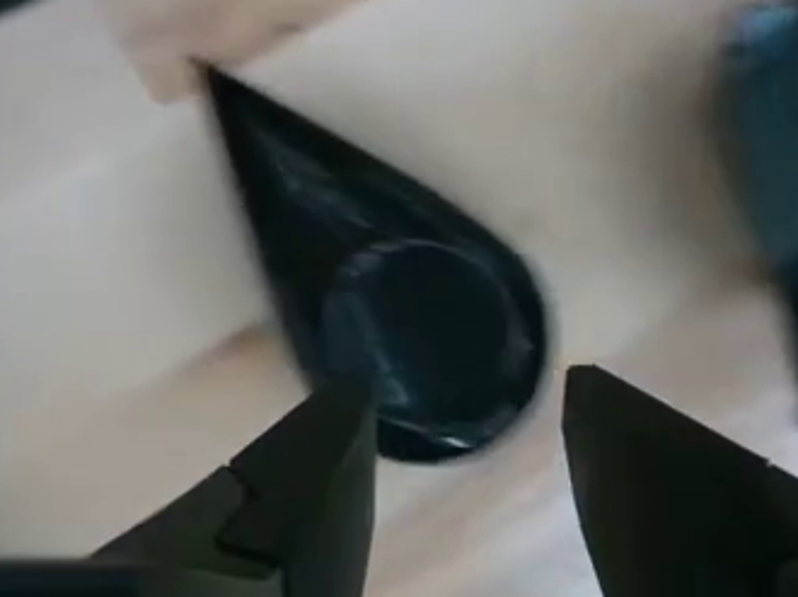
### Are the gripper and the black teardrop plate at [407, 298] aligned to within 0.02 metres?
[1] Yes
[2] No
1

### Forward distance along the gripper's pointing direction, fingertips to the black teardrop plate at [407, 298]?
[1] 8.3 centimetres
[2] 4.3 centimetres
2

